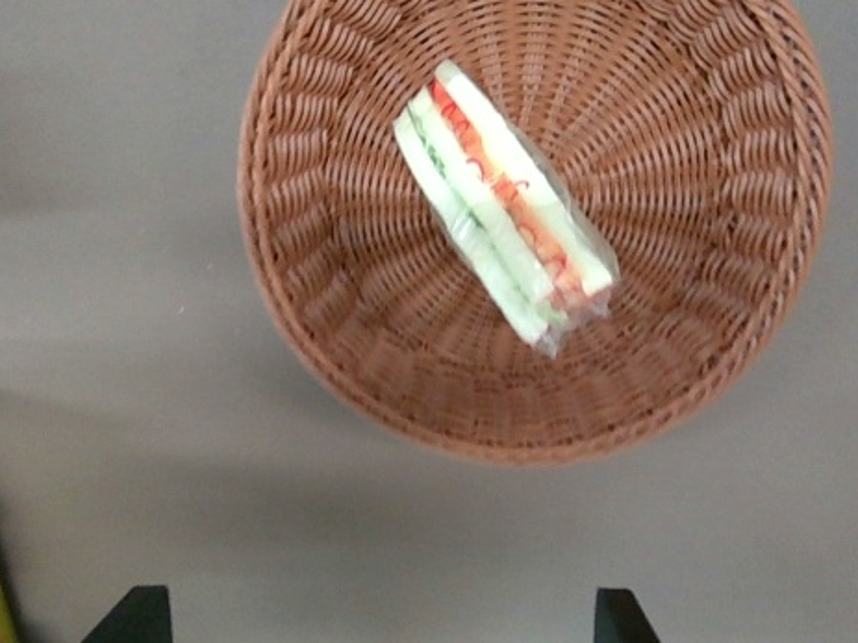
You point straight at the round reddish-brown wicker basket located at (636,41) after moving 11.2 cm right and 18.2 cm up.
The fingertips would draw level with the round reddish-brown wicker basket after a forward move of 23.4 cm.
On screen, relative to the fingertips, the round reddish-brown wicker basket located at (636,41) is higher.
